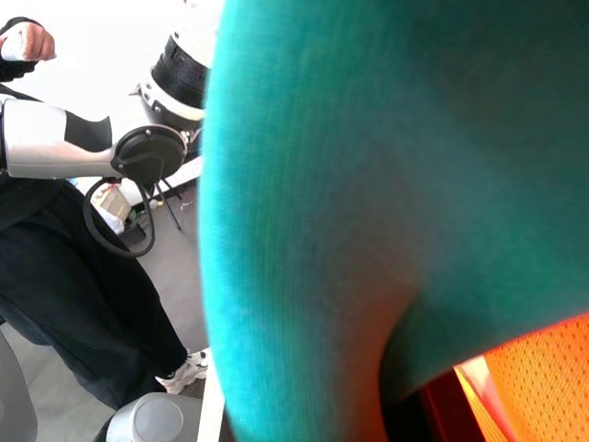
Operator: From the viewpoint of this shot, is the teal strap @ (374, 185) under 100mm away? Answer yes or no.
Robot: Yes
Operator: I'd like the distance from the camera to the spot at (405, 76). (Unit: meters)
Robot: Looking through the camera, the spot at (405, 76) is about 0.048m away.
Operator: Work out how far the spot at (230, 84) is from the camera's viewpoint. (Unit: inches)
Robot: Relative to the camera, the spot at (230, 84) sits at a depth of 1.8in.
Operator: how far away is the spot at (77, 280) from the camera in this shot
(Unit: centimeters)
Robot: The range from the camera to the spot at (77, 280) is 82.3cm.
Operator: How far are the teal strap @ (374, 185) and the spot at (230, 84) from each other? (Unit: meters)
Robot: In the real scene, the teal strap @ (374, 185) and the spot at (230, 84) are separated by 0.023m, point to point.
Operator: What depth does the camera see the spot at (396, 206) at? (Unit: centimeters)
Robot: The z-distance from the camera to the spot at (396, 206) is 5.3cm.
